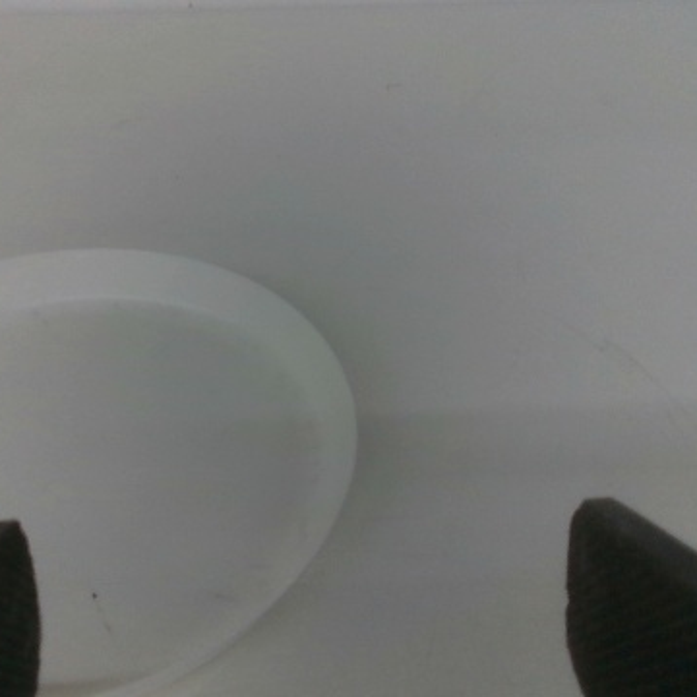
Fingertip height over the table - 11 centimeters
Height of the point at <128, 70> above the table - 0 centimeters
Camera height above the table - 21 centimeters
